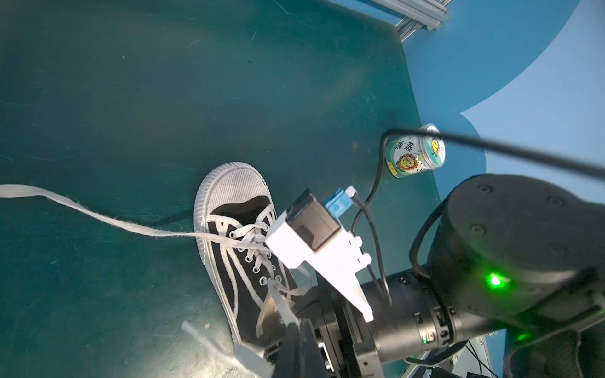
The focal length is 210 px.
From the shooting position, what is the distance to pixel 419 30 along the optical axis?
1.760 feet

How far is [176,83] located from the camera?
0.25m

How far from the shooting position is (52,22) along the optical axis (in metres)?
0.20

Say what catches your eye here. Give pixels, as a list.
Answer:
- laces [32, 191]

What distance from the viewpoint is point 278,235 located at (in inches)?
5.13

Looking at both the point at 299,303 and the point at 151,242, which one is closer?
the point at 299,303

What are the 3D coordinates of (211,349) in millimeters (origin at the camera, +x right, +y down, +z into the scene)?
(-98, 152, 241)

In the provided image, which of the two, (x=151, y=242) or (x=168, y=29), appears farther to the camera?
(x=168, y=29)

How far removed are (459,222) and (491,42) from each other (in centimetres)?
58.6

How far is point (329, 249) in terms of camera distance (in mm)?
137

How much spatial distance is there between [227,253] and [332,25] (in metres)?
0.45

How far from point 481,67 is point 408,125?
181 millimetres

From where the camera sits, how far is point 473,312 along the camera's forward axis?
133mm

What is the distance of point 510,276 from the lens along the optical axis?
0.10m

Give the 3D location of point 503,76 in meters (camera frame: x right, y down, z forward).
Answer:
(0.447, -0.264, 0.459)

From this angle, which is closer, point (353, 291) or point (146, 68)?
point (353, 291)

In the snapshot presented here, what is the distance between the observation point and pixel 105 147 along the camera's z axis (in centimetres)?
21.0

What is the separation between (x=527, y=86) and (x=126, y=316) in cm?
76.3
